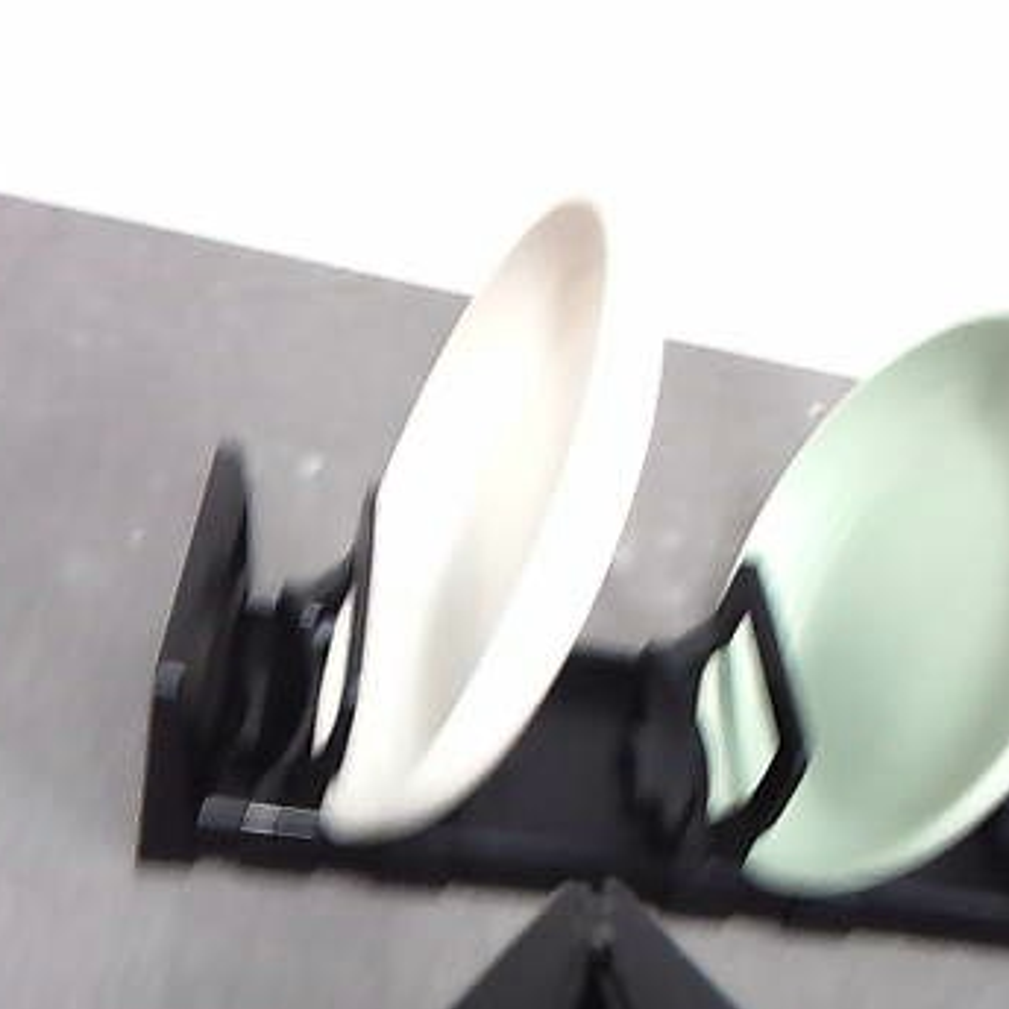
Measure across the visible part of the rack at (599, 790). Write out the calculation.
Real span ≈ 12.7 cm
Edges: (711, 915), (751, 568)
Span in pixels = √((751 - 711)² + (915 - 568)²) = 349 px
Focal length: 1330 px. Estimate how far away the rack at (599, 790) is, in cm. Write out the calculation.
Distance from the camera = focal length · real span / span in pixels = 1330 · 12.7 / 349 = 48.4 cm
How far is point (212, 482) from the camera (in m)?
0.432
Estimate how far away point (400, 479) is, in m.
0.477
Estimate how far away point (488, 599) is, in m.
0.399
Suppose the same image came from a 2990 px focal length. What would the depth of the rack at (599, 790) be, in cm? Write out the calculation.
Distance from the camera = focal length · real span / span in pixels = 2990 · 12.7 / 349 = 108.8 cm
